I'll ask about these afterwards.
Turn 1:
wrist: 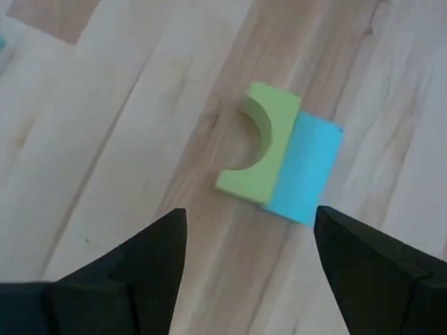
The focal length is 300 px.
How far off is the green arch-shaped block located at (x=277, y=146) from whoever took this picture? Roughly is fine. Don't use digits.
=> one hundred fifty-eight millimetres
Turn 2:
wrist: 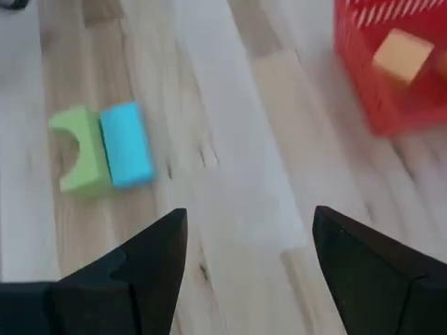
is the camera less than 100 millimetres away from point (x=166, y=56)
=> no
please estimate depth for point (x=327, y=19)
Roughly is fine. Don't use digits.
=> two hundred fifty-two millimetres
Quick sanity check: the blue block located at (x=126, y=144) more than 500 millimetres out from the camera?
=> no
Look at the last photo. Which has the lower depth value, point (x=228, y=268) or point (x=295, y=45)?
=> point (x=228, y=268)
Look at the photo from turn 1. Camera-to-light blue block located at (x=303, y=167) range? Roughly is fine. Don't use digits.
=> one hundred seventy-three millimetres
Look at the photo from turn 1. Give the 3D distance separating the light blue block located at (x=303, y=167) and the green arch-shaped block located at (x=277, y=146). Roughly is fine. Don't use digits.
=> twenty-five millimetres
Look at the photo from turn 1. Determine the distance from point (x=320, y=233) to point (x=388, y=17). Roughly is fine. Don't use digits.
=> one hundred eighty millimetres
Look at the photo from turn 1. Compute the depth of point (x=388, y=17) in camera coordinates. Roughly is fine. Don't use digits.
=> two hundred five millimetres
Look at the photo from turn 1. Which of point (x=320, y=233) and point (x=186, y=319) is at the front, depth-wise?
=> point (x=320, y=233)
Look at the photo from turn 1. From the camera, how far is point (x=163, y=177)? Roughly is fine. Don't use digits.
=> one hundred eighty-two millimetres
